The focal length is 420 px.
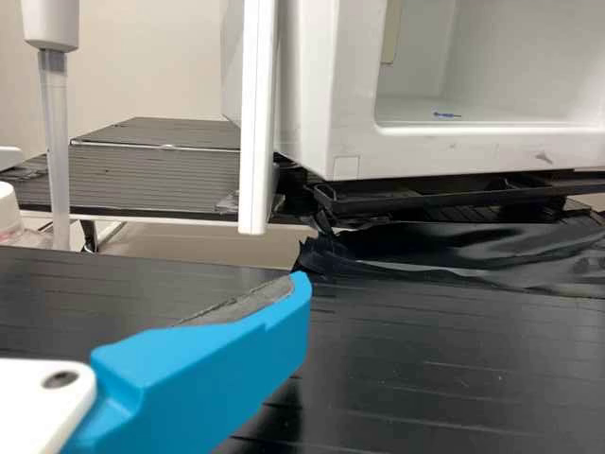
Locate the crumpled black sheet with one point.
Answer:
(454,256)

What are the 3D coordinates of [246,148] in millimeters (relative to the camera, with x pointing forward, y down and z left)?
(230, -42, 30)

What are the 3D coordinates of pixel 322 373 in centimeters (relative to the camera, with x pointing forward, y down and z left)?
(15.4, 5.3, -0.7)

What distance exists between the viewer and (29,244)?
9.90 inches

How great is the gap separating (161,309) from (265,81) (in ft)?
0.411

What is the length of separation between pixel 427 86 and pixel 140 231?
0.444 metres

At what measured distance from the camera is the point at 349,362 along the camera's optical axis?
16.0 cm

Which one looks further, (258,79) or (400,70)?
(400,70)

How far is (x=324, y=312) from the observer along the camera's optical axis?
191 mm

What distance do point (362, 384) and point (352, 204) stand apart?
0.140 m

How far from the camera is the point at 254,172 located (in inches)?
9.11

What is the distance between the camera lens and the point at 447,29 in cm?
54.6

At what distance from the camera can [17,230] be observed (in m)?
0.250

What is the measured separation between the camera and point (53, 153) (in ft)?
0.795

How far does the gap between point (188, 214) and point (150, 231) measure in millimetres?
27

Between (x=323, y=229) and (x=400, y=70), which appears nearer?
(x=323, y=229)

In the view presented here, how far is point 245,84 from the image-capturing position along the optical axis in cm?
22.4

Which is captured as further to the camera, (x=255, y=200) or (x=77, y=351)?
(x=255, y=200)
